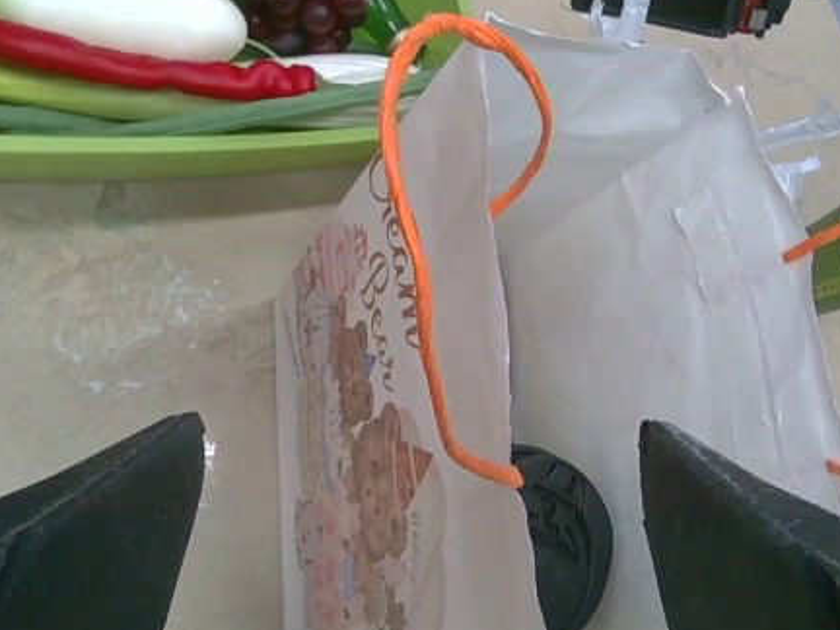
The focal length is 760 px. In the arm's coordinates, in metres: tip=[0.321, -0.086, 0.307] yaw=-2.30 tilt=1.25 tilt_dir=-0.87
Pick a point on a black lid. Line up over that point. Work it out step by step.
Black lid: pixel (570, 525)
Where the gripper would land: (223, 543)
Error right in the image ≈ 0.131 m
Error up in the image ≈ 0.002 m
Image right, in the arm's axes = (cos(yaw), sin(yaw)) = (cos(-2.30), sin(-2.30)) = (-0.666, -0.746)
Image up, in the arm's axes = (-sin(yaw), cos(yaw)) = (0.746, -0.666)
Move = error right * image right + error up * image up = 0.131 * (-0.666, -0.746) + 0.002 * (0.746, -0.666) = (-0.086, -0.099) m
Target = tip + move = (0.321, -0.086) + (-0.086, -0.099) = (0.235, -0.185) m
Distance to move = sqrt((-0.086)^2 + (-0.099)^2) = 0.131 m
Lined up before the move (within 0.02 m)? 0.131 >= 0.02, so no
